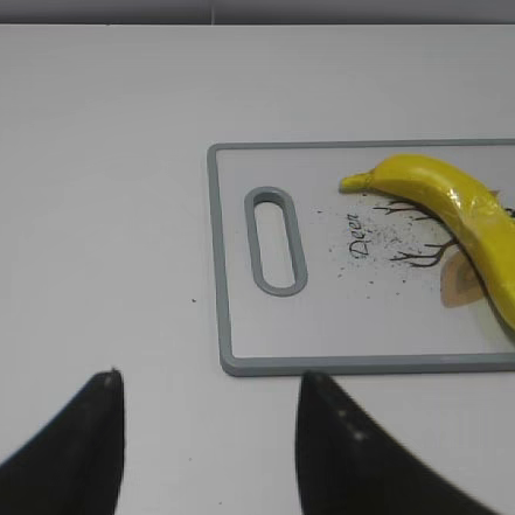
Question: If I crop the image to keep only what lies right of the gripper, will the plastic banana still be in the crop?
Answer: yes

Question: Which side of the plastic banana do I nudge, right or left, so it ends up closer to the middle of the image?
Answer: right

